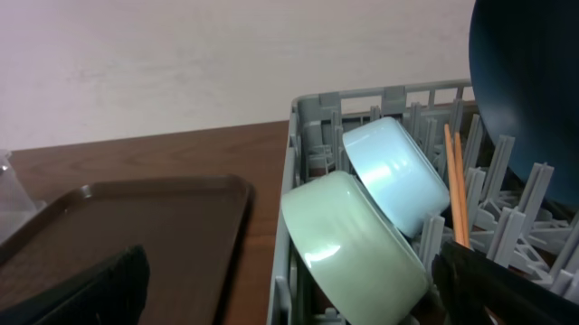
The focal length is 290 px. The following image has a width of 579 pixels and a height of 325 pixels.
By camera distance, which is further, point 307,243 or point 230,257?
point 230,257

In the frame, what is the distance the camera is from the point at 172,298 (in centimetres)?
28.0

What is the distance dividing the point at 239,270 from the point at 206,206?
0.122 metres

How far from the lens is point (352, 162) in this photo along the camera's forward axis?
25.3 centimetres

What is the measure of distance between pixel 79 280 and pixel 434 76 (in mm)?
632

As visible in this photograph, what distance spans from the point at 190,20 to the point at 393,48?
376 millimetres

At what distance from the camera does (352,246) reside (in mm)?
165

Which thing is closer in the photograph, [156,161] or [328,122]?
[328,122]

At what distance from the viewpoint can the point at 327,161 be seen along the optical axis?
441 millimetres

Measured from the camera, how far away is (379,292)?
0.161m

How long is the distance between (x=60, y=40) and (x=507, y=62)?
2.328 ft

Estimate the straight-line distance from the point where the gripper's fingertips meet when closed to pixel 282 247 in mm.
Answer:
96

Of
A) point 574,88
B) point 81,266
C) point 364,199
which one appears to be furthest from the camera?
point 81,266

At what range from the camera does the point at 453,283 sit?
0.082 metres

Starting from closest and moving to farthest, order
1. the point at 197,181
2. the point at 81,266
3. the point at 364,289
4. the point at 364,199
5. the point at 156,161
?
the point at 364,289 < the point at 364,199 < the point at 81,266 < the point at 197,181 < the point at 156,161

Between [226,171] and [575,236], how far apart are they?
1.348 feet

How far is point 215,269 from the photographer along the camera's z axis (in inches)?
11.93

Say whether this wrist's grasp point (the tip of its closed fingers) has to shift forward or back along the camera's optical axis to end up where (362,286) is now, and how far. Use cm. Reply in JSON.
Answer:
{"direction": "forward", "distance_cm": 6.5}

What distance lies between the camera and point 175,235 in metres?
0.355

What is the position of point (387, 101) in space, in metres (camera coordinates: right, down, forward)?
(0.149, -0.088, 0.433)

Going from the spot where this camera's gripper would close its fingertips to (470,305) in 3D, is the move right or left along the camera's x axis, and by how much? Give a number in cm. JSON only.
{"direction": "right", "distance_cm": 4.8}

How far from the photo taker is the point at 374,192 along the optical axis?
0.240 metres

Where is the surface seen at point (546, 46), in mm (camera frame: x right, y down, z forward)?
(235, -104, 263)

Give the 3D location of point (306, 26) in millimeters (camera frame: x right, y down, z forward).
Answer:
(35, -244, 530)

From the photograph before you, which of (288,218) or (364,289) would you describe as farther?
(288,218)

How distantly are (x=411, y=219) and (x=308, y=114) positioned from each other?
246 mm

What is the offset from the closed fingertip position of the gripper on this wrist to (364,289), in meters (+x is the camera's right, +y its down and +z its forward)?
(0.042, 0.035, 0.065)
